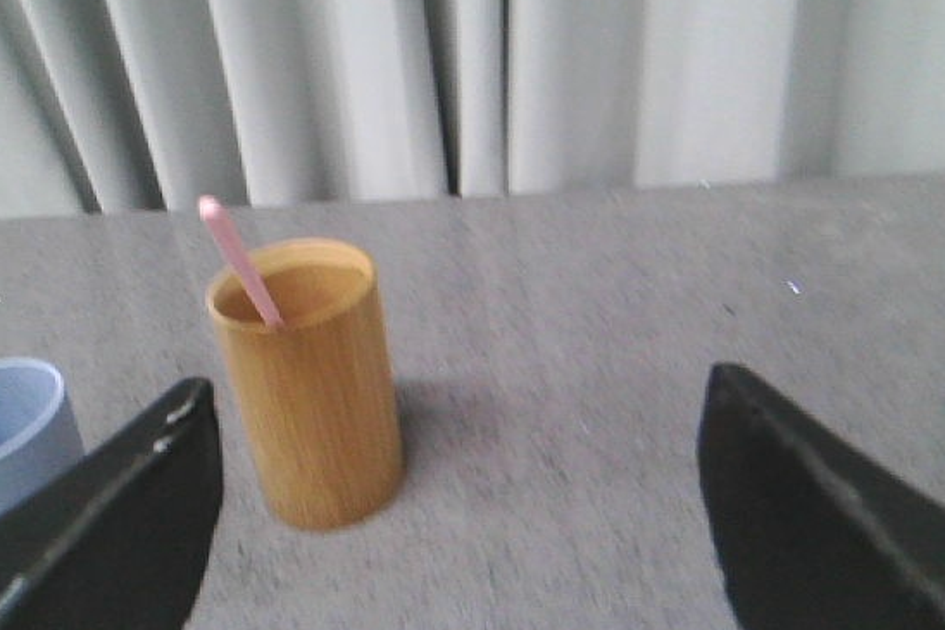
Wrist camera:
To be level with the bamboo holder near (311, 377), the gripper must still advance 0.250 m.
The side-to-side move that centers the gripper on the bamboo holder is 0.074 m to the left.
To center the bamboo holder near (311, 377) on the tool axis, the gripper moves 0.074 m to the left and 0.149 m down.
